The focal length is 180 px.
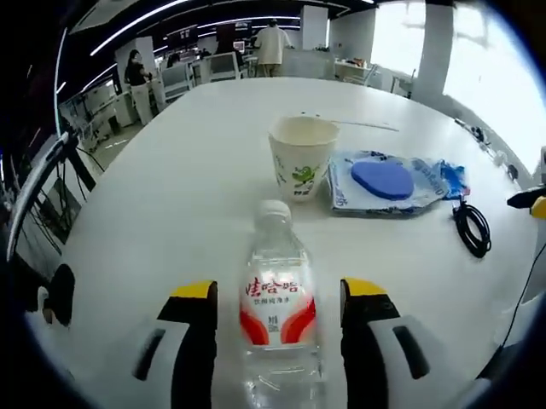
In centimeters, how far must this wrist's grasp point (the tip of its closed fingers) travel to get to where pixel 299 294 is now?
3.4

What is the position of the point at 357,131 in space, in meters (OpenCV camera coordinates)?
(0.172, -0.154, 0.344)

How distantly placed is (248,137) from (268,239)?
0.241 m

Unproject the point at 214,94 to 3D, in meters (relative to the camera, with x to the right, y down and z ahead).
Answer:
(-0.245, -0.413, 0.565)

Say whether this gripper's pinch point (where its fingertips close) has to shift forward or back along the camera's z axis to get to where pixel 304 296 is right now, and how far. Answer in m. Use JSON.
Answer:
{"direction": "back", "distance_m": 0.031}

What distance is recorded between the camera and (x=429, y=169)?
22.4 centimetres

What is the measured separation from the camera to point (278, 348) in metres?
0.074

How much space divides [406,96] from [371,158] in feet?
9.907

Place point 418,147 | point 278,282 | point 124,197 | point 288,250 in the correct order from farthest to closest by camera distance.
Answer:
point 418,147 > point 124,197 > point 288,250 > point 278,282

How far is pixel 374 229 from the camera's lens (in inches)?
7.22

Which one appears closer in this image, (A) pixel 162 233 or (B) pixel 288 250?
(B) pixel 288 250

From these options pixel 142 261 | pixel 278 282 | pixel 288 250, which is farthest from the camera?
pixel 142 261

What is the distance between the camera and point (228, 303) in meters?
0.134

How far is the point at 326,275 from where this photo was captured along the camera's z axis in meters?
0.152

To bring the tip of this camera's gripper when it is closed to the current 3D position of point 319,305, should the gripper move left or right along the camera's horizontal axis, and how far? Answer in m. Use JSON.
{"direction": "right", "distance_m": 0.038}

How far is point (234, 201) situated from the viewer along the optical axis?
0.693ft

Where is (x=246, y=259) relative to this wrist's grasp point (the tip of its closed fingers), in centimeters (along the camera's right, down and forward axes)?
(-2.9, 0.4, 3.9)

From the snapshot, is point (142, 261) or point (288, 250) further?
point (142, 261)

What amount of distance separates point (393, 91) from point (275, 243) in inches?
132.96

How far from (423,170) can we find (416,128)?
1.099 ft

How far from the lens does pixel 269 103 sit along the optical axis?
447 millimetres

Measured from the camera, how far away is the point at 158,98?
2265 millimetres

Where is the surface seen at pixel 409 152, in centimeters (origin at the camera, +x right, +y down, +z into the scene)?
(28.7, -11.0, 30.6)

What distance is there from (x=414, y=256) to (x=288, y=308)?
0.165m

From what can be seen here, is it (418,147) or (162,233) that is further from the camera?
(418,147)

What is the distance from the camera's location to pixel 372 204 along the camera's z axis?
0.644 ft

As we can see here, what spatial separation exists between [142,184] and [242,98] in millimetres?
410
